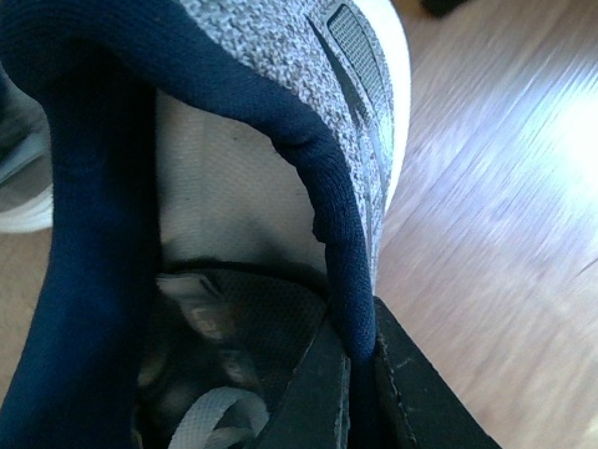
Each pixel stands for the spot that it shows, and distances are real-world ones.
The Euclidean distance from the spot at pixel column 365, row 243 to the spot at pixel column 262, row 111 measures 26 mm.
The Euclidean distance from the spot at pixel column 89, row 251 to the spot at pixel column 232, row 175 measures 37 mm.
The Euclidean distance from the spot at pixel column 517, row 349 to the spot at pixel column 60, row 154 measures 335 mm.
The spot at pixel column 262, row 111 has a depth from the camera of 68 mm.
Comparing the spot at pixel column 89, row 251 with the spot at pixel column 517, row 349, the nearer to the camera is the spot at pixel column 89, row 251.
The picture puts the spot at pixel column 232, row 175 at a depth of 120 mm.
